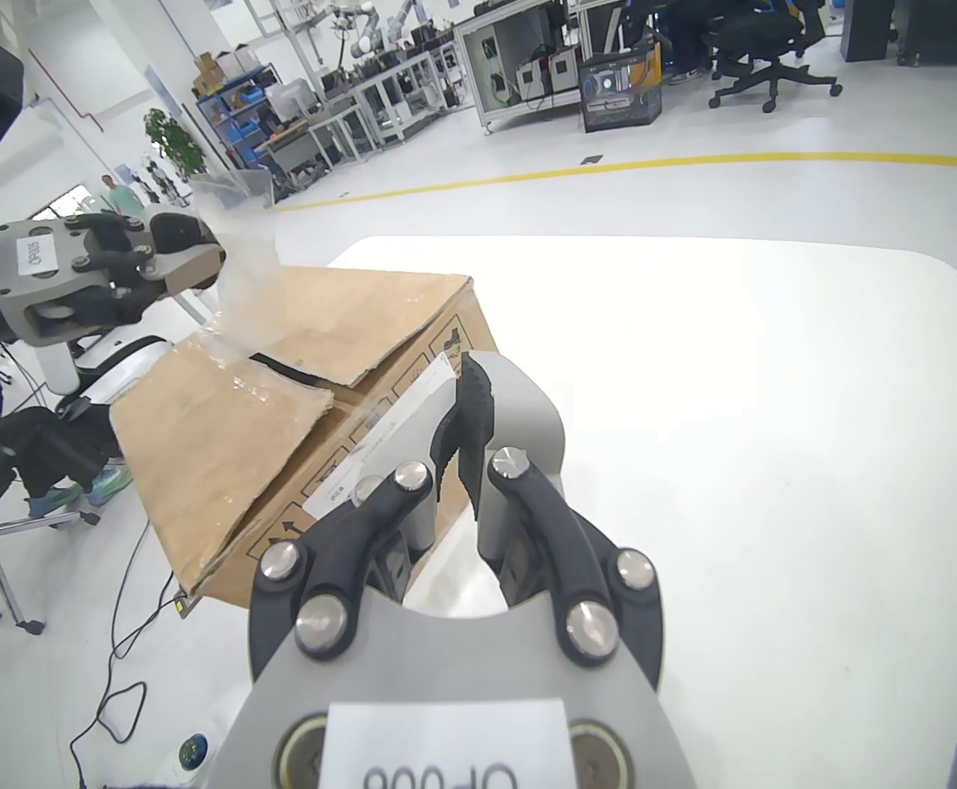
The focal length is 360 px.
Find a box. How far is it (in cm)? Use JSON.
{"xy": [227, 450], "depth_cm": 21.5}
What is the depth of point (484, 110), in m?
3.241
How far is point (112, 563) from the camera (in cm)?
134.2
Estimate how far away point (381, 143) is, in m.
4.549
